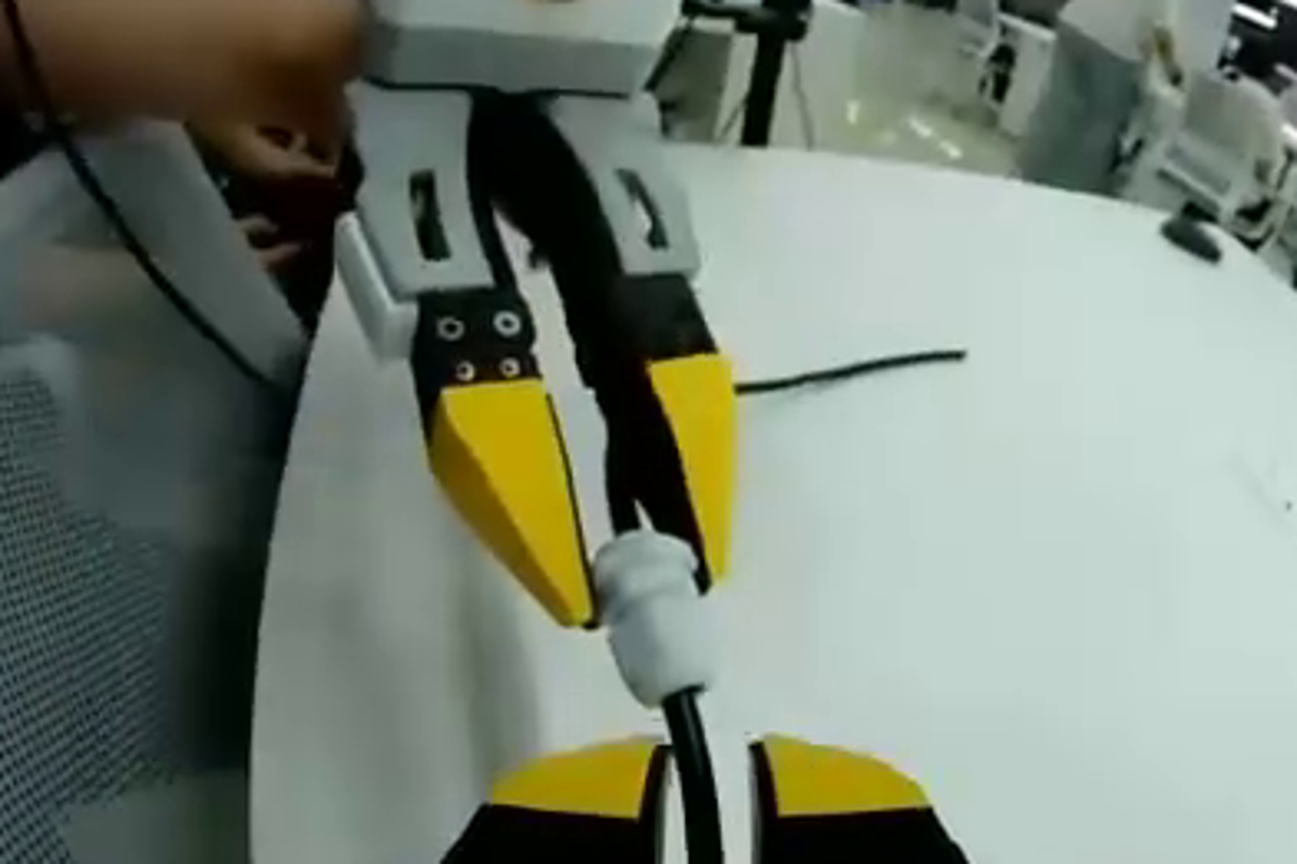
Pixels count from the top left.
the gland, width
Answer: 1.9 cm
